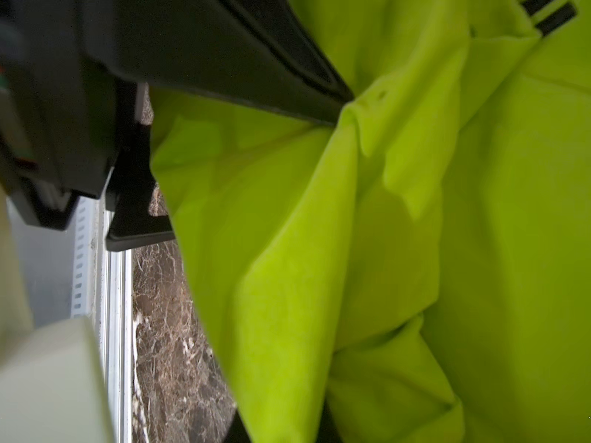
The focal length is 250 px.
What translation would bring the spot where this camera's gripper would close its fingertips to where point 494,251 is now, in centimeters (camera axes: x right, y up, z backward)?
(8.2, 4.0, -0.5)

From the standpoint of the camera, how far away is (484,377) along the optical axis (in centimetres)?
10.0

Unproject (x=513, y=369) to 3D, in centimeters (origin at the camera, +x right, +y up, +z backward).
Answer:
(7.8, -5.0, -9.6)

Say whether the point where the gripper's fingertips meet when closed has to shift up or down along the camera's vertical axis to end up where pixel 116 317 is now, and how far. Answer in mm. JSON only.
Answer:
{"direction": "down", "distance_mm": 40}

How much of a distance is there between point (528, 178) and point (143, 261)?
10.53 inches

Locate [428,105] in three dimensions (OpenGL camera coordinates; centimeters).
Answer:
(4.0, 3.3, -8.0)

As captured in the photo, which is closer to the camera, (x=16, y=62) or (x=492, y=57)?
(x=16, y=62)

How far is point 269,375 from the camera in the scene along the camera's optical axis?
0.06 m

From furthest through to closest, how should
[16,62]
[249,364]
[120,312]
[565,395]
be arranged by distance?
1. [120,312]
2. [565,395]
3. [249,364]
4. [16,62]

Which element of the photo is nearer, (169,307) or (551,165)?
(551,165)

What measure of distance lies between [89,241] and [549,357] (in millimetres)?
385

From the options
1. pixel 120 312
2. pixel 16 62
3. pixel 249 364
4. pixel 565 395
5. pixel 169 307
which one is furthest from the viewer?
pixel 120 312

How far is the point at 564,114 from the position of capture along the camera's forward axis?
0.308 feet

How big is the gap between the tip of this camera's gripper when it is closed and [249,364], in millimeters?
34

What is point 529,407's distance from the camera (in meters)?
0.09

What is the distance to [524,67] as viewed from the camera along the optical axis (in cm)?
10.0

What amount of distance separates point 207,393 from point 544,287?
7.49 inches

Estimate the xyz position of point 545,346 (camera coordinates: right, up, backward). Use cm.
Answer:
(8.6, -4.1, -9.3)

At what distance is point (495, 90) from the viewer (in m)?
0.10

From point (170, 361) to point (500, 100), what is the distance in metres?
0.25

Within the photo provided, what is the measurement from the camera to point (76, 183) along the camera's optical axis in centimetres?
6.8

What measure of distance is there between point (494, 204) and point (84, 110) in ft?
0.43

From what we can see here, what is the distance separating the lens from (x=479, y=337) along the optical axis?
0.10 metres

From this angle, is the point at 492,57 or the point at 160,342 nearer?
the point at 492,57

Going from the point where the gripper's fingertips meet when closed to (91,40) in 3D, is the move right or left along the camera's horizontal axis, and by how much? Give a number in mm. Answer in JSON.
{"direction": "left", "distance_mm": 30}

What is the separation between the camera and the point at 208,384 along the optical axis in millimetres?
169

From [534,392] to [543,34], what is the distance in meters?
0.12
